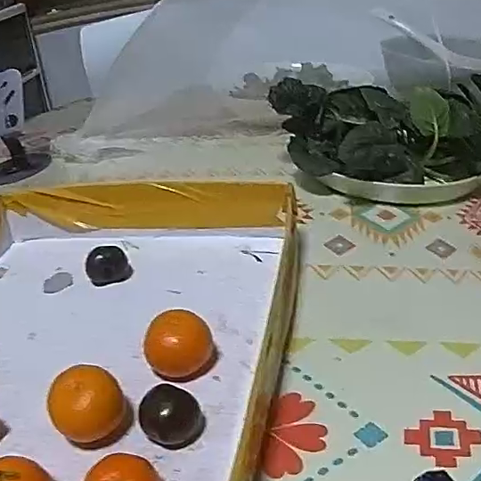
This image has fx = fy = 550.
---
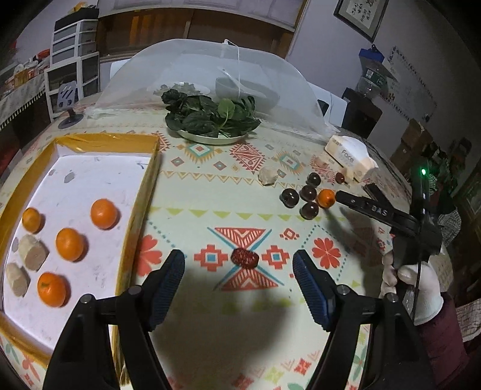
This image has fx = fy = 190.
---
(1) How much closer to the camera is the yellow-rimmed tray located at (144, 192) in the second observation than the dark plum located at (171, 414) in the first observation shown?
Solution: 4.2 centimetres
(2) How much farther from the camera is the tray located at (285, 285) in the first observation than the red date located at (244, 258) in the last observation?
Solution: 8.8 centimetres
